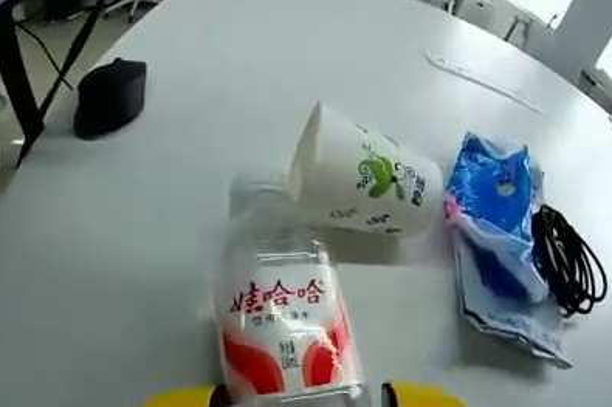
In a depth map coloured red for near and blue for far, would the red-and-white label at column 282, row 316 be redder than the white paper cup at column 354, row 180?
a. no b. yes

b.

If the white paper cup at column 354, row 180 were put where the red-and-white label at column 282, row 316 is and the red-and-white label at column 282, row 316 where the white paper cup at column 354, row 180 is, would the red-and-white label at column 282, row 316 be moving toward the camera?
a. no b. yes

a.

